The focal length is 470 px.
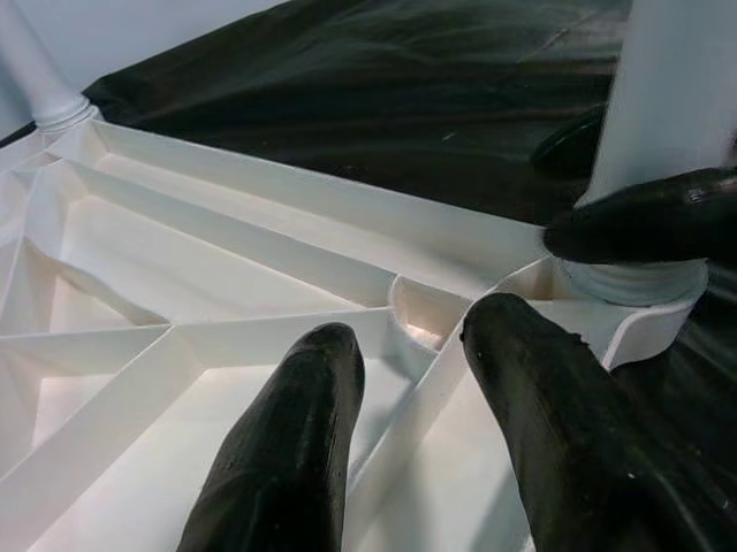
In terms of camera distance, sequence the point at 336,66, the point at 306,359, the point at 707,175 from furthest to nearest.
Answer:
the point at 336,66, the point at 707,175, the point at 306,359

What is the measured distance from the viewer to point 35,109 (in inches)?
14.39

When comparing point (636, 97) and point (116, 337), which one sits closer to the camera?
point (636, 97)

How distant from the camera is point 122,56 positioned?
0.487m

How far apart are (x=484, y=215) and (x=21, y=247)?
0.791 feet

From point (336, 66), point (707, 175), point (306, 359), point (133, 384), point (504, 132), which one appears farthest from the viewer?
point (336, 66)

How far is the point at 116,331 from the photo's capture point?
18.5 centimetres

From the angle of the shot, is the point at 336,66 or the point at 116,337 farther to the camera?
the point at 336,66

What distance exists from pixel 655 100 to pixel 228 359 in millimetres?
178

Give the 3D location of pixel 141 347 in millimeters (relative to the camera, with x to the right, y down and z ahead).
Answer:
(-96, 30, 190)

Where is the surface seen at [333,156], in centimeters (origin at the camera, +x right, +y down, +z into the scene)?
(-2.8, -8.2, 32.1)

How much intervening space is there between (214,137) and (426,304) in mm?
272

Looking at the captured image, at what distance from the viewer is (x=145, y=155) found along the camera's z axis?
0.347 meters

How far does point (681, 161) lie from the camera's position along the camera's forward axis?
0.140 m

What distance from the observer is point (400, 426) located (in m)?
0.147

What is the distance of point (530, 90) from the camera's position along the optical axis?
13.40 inches

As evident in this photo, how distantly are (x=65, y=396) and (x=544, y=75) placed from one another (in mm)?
366

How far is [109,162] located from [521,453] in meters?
0.394

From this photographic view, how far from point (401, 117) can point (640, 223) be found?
23.8 centimetres

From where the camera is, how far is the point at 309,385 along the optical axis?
0.234 ft

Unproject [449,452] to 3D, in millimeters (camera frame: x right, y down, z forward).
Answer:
(25, 58, 152)

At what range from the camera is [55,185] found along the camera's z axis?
317 mm

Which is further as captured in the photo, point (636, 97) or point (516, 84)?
point (516, 84)
